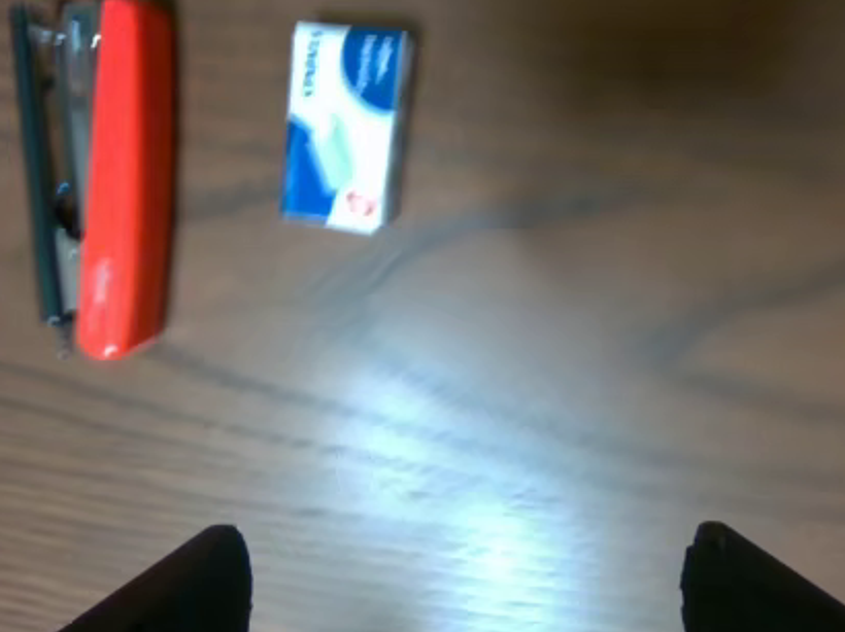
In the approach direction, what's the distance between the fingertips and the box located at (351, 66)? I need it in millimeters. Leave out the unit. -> 117
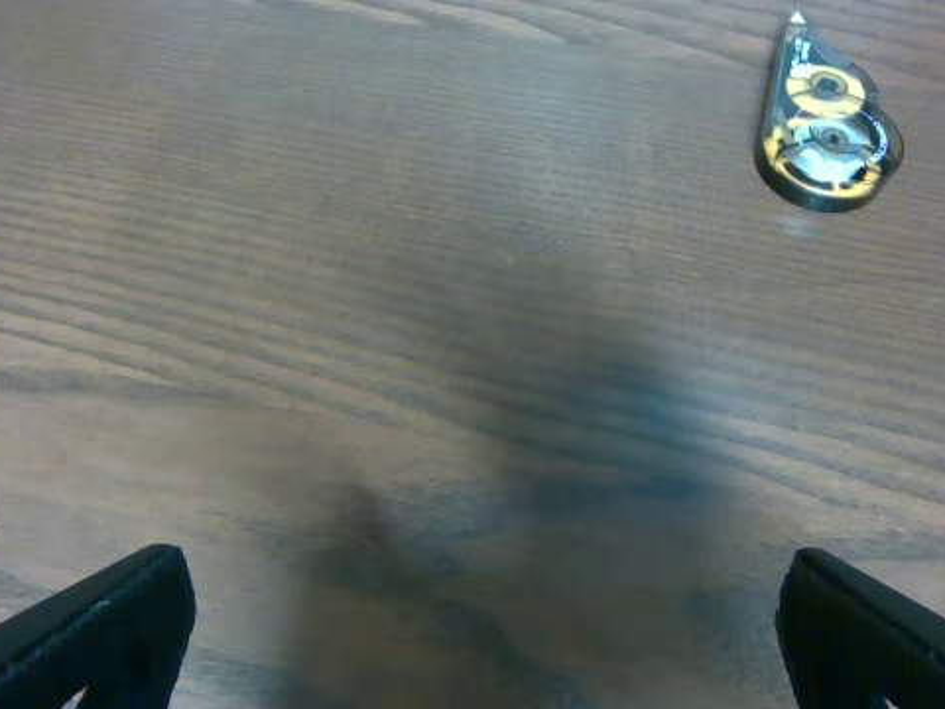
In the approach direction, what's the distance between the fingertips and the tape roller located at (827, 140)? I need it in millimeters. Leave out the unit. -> 165
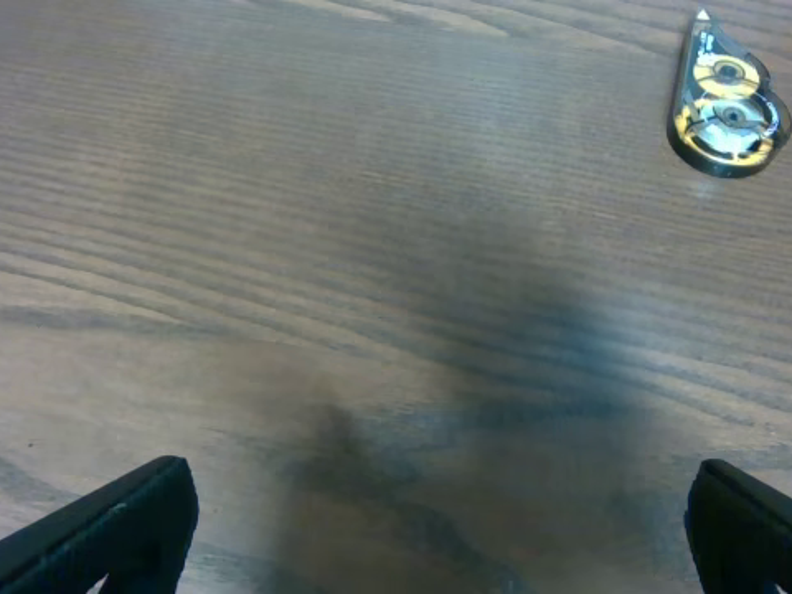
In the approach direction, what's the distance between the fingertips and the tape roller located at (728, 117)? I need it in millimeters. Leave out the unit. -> 165
